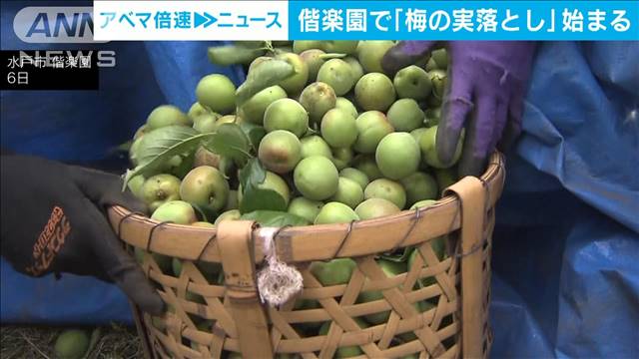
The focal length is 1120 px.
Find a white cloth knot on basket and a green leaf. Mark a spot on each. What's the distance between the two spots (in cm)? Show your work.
White cloth knot on basket: at (277, 274), depth ≈ 89.2 cm
Green leaf: at (164, 149), depth ≈ 103.9 cm
Difference across the image ≈ 15.2 cm
Depth difference = 103.9 - 89.2 = 14.7 cm
Straight-line distance = sqrt(difference across the image^2 + depth difference^2) = sqrt(15.2^2 + 14.7^2) = 21.1 cm
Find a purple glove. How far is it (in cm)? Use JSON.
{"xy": [474, 95], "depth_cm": 104.0}
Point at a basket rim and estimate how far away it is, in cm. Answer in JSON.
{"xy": [305, 235], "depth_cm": 89.5}
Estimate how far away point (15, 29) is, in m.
1.29
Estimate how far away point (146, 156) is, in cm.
103.7
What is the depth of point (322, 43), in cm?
114.3
